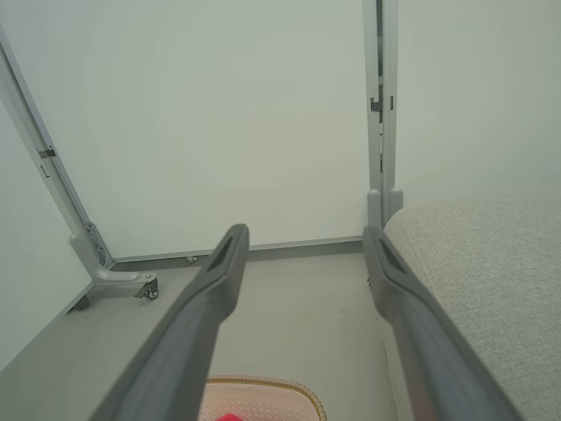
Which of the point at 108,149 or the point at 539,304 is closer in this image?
the point at 539,304

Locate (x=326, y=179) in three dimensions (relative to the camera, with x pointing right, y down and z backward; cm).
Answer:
(14.2, -9.2, -86.6)

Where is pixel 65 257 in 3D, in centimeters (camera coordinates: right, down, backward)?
(-63.9, 14.0, -86.6)

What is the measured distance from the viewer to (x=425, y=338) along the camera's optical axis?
6.5cm

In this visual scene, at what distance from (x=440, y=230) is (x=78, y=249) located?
0.994 metres

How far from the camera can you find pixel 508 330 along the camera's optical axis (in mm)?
253

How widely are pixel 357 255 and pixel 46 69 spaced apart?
3.563ft

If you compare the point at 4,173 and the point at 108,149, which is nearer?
the point at 4,173

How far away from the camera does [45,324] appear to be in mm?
784

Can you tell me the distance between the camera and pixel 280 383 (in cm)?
45.4

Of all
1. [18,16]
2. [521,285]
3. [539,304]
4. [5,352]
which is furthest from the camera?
[18,16]

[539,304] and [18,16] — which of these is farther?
[18,16]

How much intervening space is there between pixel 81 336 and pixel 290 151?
2.734 ft

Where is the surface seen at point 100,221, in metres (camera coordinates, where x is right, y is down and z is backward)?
(-0.626, 0.040, -1.016)

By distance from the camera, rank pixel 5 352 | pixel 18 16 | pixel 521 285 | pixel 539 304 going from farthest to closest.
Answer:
pixel 18 16 → pixel 5 352 → pixel 521 285 → pixel 539 304

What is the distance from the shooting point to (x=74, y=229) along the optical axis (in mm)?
903

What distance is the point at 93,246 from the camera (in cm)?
101.9

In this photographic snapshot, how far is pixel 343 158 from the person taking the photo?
32.82 inches

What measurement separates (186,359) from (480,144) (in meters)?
0.934

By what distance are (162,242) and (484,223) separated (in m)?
0.956

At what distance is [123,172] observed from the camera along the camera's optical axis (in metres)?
0.925

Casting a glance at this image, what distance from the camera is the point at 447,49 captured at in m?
0.680

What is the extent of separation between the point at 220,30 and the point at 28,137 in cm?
59.7
